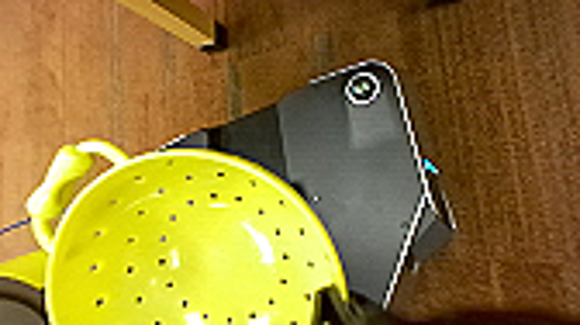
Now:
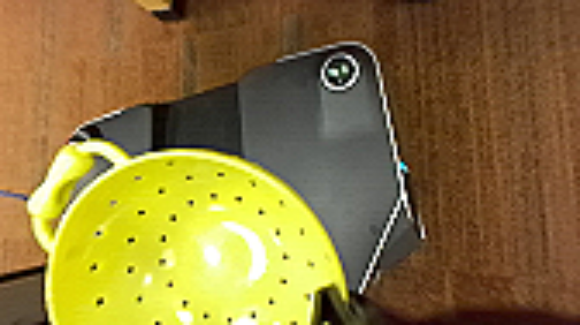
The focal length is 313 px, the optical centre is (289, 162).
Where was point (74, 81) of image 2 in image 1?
[140, 113]
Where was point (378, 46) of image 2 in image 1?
[404, 53]
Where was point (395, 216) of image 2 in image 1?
[420, 212]
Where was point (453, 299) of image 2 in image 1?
[501, 288]
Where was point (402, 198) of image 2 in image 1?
[426, 195]
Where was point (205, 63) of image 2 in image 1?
[248, 86]
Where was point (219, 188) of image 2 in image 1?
moved
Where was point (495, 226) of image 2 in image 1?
[539, 215]
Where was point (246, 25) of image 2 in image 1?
[282, 48]
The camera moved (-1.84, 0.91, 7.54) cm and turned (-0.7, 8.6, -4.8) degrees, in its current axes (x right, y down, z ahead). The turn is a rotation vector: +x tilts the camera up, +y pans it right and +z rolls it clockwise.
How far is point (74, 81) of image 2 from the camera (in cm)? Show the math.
Same point in image 1: (140, 113)
Lens distortion: small
Without the rotation = (140, 113) rotated by (0.7, -8.6, 4.8) degrees = (82, 89)
Shift in x = 82 - 74 = 8 px, too small to triangulate
Estimated depth ≈ 105.7 cm
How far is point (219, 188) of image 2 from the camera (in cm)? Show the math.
Same point in image 1: it moved, so can't triangulate
Estimated depth ≈ 15.4 cm
